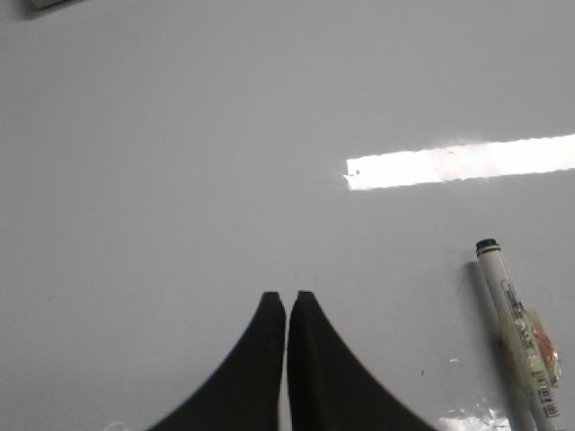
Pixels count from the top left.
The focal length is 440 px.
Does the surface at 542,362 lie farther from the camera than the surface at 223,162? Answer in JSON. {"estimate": false}
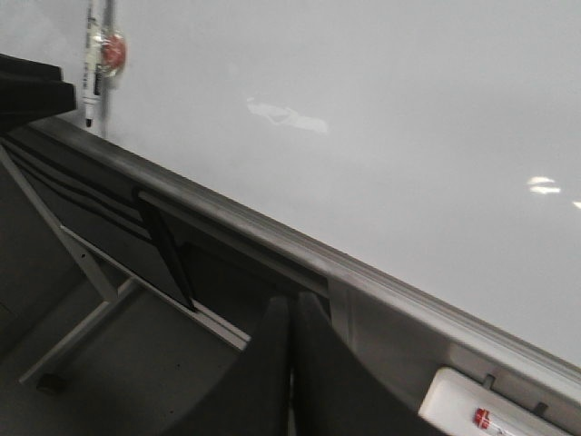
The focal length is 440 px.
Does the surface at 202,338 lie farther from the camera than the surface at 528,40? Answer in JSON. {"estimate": true}
